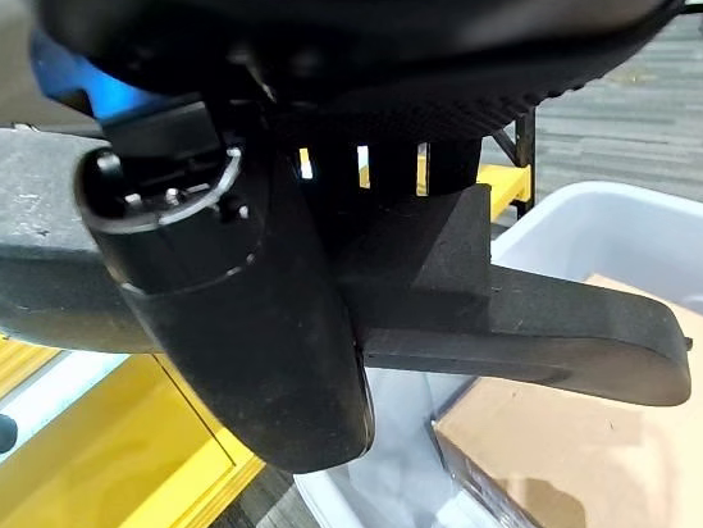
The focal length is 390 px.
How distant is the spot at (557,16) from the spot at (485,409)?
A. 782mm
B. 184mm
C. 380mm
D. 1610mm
C. 380mm
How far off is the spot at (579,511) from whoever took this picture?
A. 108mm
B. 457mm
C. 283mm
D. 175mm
C. 283mm
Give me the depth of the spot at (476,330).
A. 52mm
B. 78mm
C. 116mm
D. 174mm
B. 78mm
